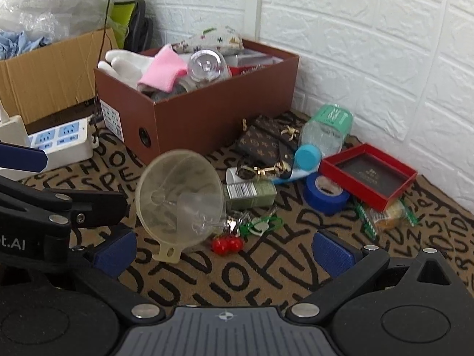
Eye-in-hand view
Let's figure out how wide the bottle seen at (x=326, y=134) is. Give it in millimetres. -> Approximately 60mm.
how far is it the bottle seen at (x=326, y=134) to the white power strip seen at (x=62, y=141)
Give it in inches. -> 14.3in
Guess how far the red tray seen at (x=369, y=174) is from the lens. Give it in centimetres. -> I'd say 34.0cm.
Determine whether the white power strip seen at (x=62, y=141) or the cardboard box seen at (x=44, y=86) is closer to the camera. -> The white power strip is closest.
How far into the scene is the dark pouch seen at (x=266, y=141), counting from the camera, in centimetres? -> Looks like 33.3cm.
